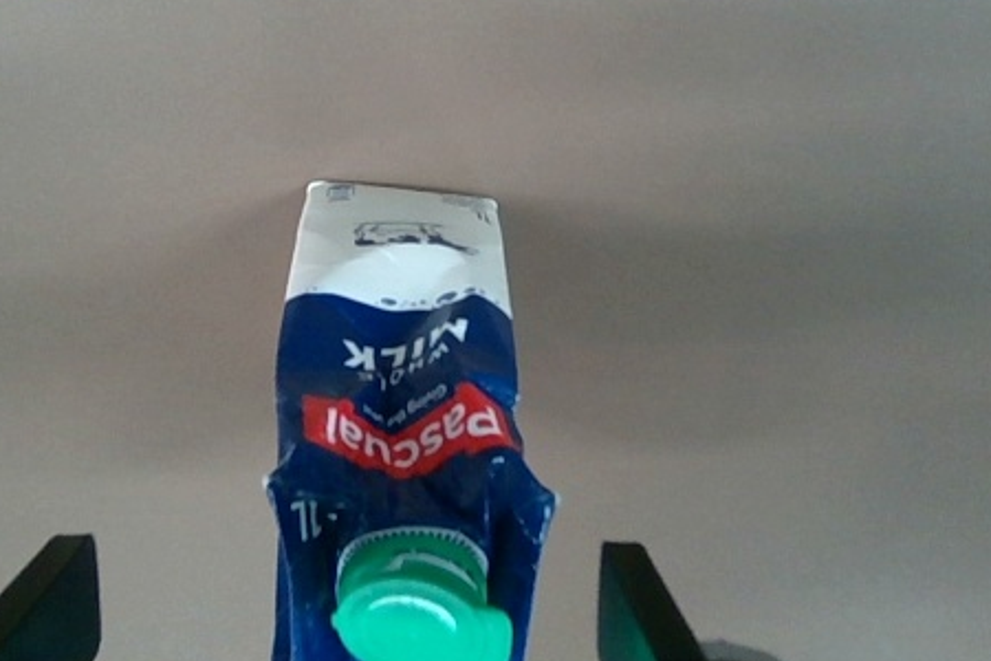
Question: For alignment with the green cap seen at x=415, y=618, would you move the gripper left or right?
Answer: For the green cap seen at x=415, y=618, it's right.

